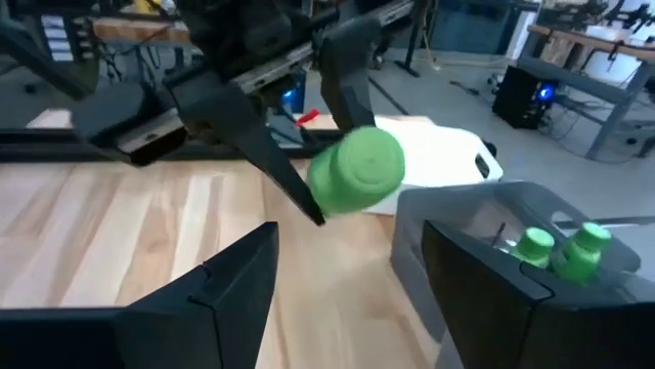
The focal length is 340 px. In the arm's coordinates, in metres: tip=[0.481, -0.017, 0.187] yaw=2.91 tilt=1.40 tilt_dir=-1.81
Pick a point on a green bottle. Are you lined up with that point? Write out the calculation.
Green bottle: at (576, 260)
Spot straight below the gripper: below the picture
Gap right in the picture ≈ 0.224 m
Gap up in the picture ≈ 0.136 m
Picture right, in the arm's axes = (cos(yaw), sin(yaw)) = (cos(2.91), sin(2.91)) = (-0.973, 0.230)
Picture up, in the arm's axes = (-sin(yaw), cos(yaw)) = (-0.230, -0.973)
Move = gap right × picture right + gap up × picture up = 0.224 × (-0.973, 0.230) + 0.136 × (-0.230, -0.973) = (-0.249, -0.081) m
New position = tip + move = (0.481, -0.017) + (-0.249, -0.081) = (0.232, -0.098) m
Length of the move = √((-0.249)² + (-0.081)²) = 0.262 m
Lined up (within 0.02 m)? 0.262 ≥ 0.02, so no
